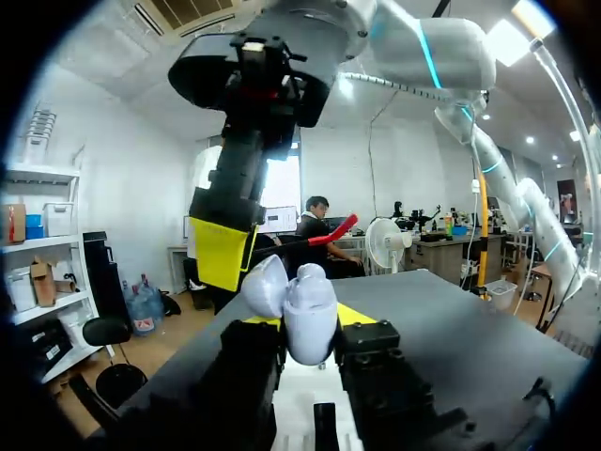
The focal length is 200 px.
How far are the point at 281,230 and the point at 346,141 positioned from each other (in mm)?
1689

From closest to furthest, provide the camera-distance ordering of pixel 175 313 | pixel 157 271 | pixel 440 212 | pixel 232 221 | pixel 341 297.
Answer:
1. pixel 232 221
2. pixel 341 297
3. pixel 175 313
4. pixel 157 271
5. pixel 440 212

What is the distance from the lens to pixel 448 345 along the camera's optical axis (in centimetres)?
22.7

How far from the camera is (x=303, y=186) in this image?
114.43 inches

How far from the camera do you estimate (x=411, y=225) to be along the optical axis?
65.98 inches

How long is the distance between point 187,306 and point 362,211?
2.704 meters

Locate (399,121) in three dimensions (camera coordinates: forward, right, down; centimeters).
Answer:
(264.8, 147.9, -177.3)

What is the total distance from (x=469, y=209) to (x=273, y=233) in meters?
3.151

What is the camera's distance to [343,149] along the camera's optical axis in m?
2.822

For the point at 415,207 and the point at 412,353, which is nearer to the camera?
the point at 412,353

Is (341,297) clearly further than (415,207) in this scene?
No

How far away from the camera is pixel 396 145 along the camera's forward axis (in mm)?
2684

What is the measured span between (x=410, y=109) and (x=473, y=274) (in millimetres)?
2522

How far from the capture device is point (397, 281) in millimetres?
606

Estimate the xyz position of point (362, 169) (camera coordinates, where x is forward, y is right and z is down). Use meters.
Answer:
(2.786, 0.800, -0.899)

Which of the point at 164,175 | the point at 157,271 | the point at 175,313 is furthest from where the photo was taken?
the point at 164,175

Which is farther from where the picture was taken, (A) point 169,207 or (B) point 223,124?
(B) point 223,124

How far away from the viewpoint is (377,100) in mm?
2271

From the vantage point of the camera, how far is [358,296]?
0.520 metres

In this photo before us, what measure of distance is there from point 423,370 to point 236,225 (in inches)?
11.86

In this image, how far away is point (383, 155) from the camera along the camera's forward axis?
8.951 feet

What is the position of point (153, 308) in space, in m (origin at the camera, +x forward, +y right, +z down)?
(1.402, -1.561, 0.790)

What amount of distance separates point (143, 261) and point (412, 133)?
14.164 ft
